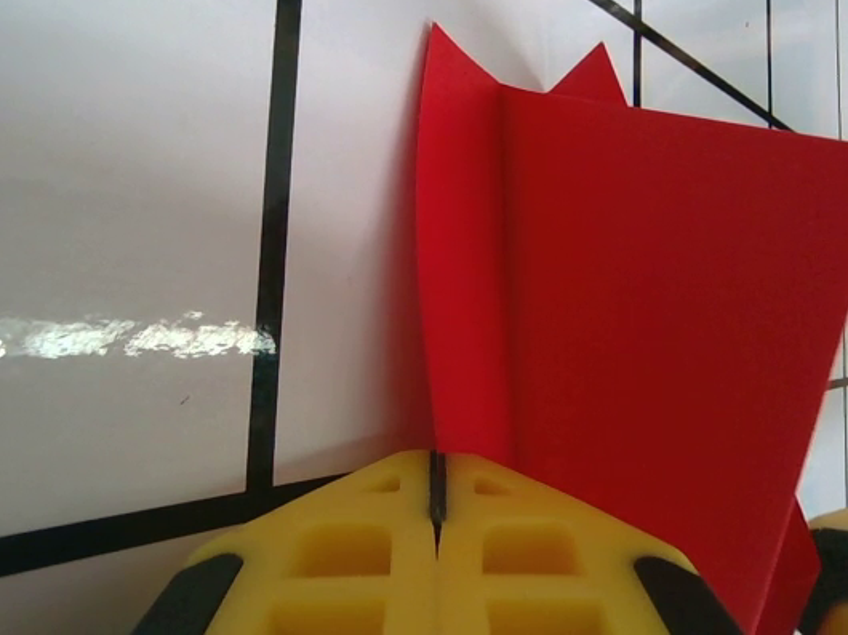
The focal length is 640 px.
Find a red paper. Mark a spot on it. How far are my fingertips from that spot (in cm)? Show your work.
Where the fingertips would meet: pixel (438, 485), depth: about 9.4 cm
Red paper: pixel (636, 274), depth: about 10.2 cm
Forward = object depth - fingertip depth = 10.2 - 9.4 = 0.8 cm
Right of the fingertips: about 3.2 cm
Down from the fingertips: about -3.1 cm
Total distance = sqrt(forward^2 + right^2 + down^2) = sqrt(0.8^2 + 3.2^2 + (-3.1)^2) = 4.5 cm
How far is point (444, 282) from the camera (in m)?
0.10
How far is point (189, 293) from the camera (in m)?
0.08
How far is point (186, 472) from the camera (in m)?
0.08
